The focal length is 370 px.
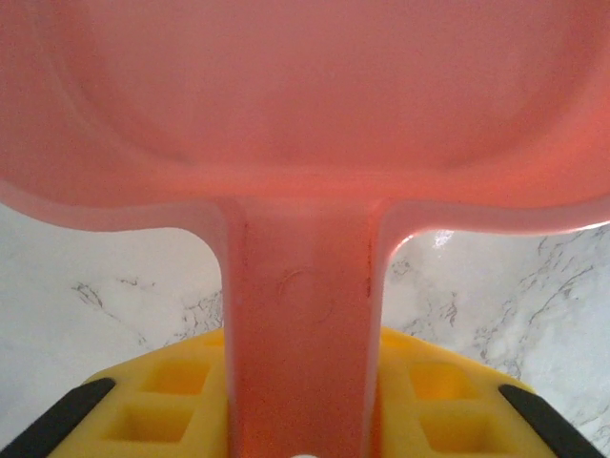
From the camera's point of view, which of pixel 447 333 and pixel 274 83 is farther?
pixel 447 333

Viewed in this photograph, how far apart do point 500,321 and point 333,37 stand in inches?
4.74

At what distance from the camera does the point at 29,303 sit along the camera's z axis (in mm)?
147

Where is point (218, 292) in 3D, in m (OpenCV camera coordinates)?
(-0.032, 0.025, 0.141)

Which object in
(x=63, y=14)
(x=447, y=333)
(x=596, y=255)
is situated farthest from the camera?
(x=447, y=333)

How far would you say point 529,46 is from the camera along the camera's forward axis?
0.09 metres

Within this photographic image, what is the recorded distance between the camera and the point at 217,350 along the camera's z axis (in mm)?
72

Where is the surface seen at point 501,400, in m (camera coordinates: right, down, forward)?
(0.031, 0.027, 0.057)

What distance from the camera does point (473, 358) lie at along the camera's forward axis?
0.15m

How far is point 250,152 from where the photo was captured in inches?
3.65

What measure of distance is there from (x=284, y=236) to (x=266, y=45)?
0.05 m

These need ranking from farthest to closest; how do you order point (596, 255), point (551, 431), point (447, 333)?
point (447, 333)
point (596, 255)
point (551, 431)

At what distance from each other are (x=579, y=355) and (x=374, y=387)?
13.7 centimetres

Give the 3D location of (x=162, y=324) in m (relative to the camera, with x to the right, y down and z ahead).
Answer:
(-0.057, 0.039, 0.150)

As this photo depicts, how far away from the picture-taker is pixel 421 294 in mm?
138

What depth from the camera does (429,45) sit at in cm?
8.6

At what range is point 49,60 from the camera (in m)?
0.09

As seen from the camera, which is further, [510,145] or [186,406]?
[510,145]

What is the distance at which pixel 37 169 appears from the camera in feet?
0.21

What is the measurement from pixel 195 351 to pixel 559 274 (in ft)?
0.41

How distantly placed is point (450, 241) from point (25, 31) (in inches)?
5.13

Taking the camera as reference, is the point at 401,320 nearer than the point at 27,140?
No

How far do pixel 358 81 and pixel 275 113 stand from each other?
21 mm
